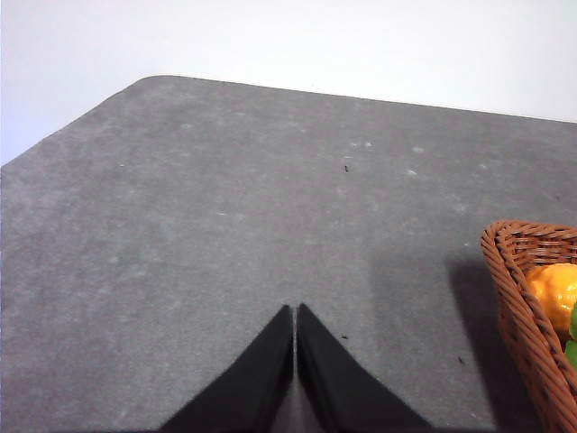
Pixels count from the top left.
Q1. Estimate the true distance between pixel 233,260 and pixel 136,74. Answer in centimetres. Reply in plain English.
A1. Straight-line distance, pixel 233,260 to pixel 136,74: 55.6 cm.

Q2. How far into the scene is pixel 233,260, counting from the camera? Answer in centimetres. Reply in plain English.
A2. From the viewpoint of this photo, pixel 233,260 is 32.7 cm away.

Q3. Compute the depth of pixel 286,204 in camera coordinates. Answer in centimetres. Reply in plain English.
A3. The distance between the lens and pixel 286,204 is 40.5 cm.

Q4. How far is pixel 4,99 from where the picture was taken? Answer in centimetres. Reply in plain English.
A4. The picture puts pixel 4,99 at a depth of 78.3 cm.

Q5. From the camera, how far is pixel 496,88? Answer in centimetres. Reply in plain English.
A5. By my estimate, pixel 496,88 is 70.0 cm from the camera.

